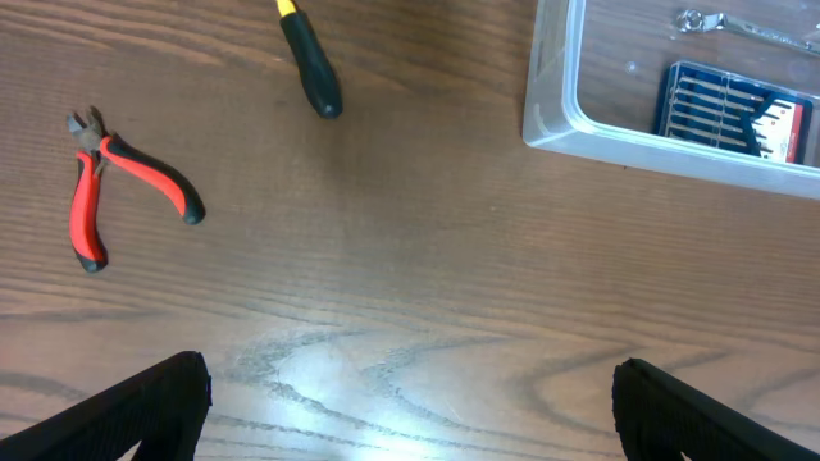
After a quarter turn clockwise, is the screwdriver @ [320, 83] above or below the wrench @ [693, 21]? above
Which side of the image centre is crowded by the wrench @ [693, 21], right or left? right
